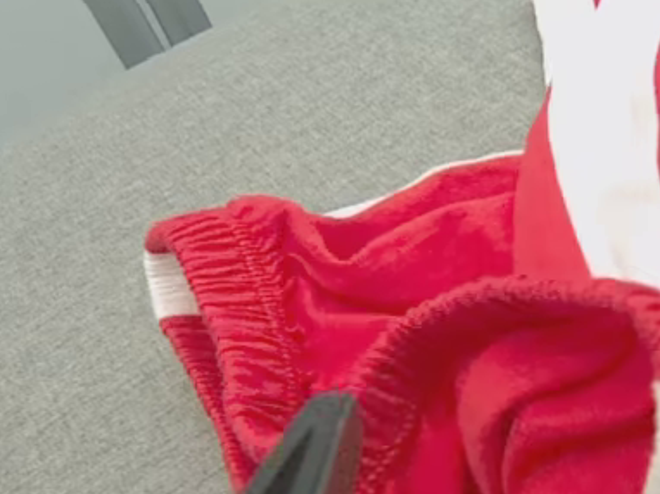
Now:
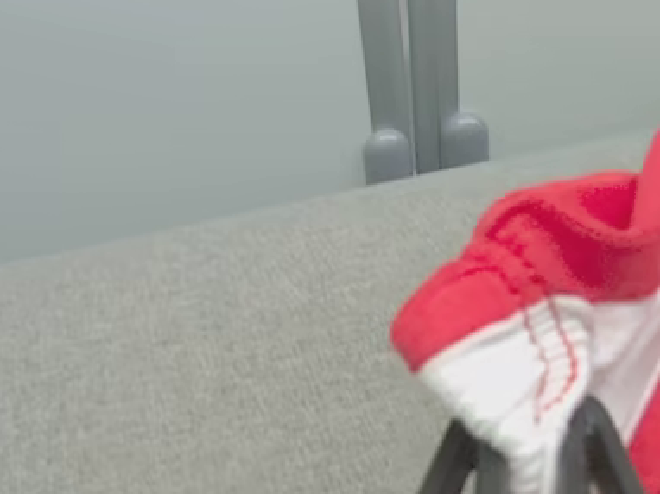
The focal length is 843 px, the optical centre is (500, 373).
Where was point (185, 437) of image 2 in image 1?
out of view
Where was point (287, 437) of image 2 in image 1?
out of view
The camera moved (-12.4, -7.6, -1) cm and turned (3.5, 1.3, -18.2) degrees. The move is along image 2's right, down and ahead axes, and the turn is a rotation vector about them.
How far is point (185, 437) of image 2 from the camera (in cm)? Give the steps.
Match in image 1: out of view, so can't triangulate
Estimated depth ~ 27.7 cm
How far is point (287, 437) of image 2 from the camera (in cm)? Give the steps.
Match in image 1: out of view, so can't triangulate
Estimated depth ~ 27.7 cm
